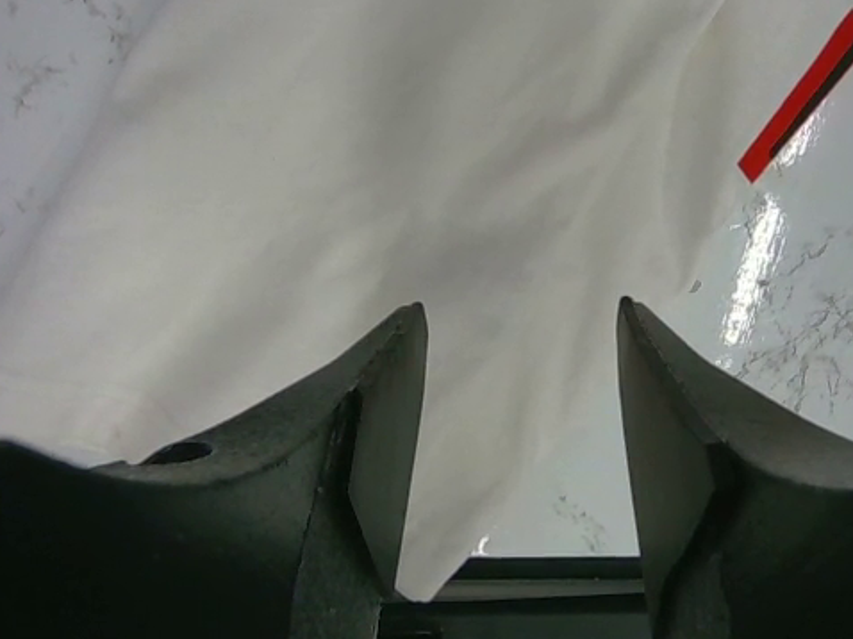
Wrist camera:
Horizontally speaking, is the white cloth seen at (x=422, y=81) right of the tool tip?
no

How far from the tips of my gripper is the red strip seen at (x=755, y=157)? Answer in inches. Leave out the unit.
6.3

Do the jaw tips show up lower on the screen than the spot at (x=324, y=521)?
no

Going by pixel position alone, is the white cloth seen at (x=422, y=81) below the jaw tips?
no

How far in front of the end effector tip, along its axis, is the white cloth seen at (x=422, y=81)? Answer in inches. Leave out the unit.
4.3

